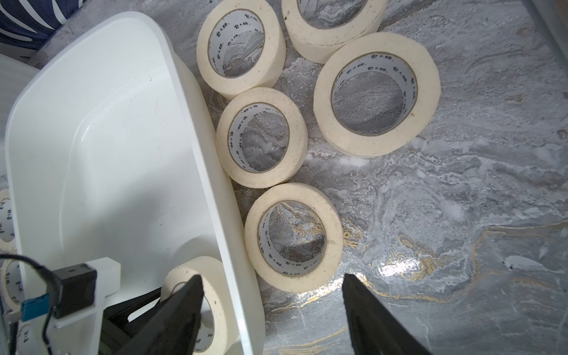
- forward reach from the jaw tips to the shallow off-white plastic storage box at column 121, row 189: 230 mm
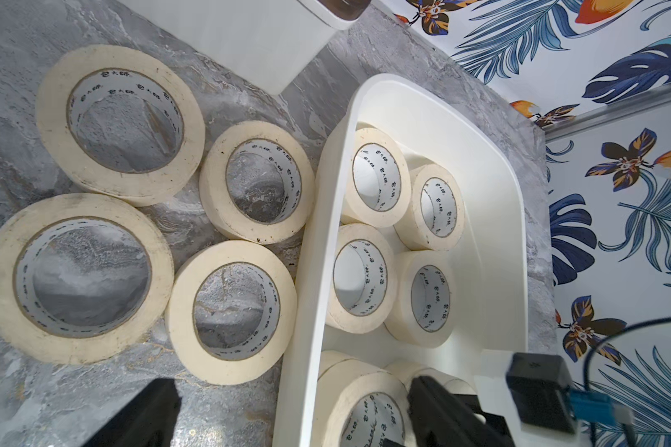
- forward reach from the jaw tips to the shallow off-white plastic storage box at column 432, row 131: 327 mm
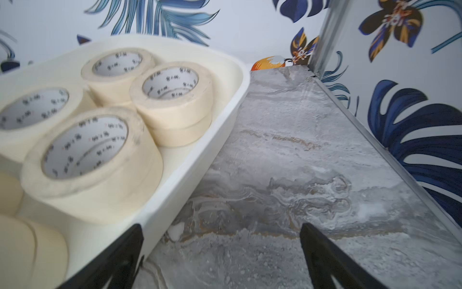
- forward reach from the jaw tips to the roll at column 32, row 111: 116 mm
